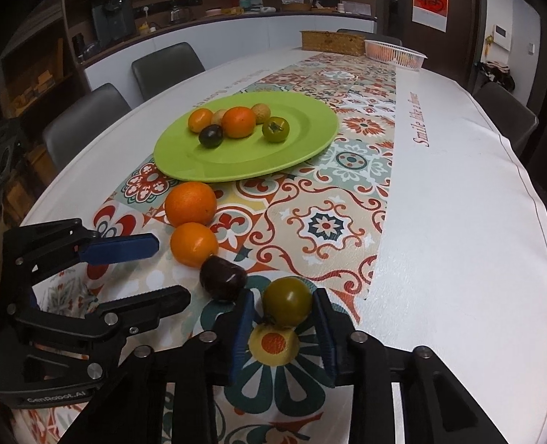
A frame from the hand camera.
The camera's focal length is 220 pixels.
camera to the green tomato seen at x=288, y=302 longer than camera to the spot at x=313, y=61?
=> No.
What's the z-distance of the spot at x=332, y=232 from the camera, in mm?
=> 158mm.
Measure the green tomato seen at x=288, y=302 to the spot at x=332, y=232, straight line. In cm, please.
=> 7.0cm.
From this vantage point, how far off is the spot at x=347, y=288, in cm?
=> 13.2cm.
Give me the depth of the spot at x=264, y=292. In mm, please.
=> 118mm.
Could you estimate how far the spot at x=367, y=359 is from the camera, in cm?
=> 5.8cm.
